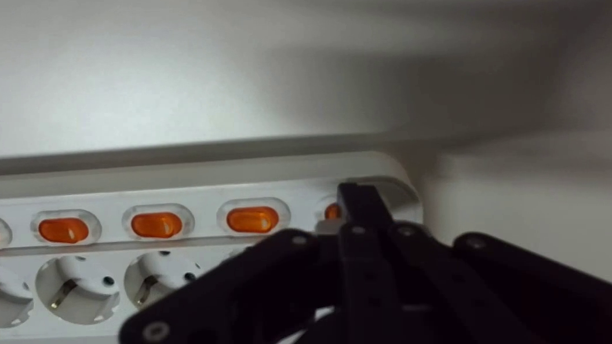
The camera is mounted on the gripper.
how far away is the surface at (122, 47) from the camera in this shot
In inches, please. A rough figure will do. 7 in.
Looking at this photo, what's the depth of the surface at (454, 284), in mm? 98 mm.
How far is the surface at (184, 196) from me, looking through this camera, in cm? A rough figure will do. 18 cm.
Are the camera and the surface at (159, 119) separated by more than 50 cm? No.
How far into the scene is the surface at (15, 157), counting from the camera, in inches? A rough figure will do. 8 in.
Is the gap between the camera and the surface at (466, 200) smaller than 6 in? No.
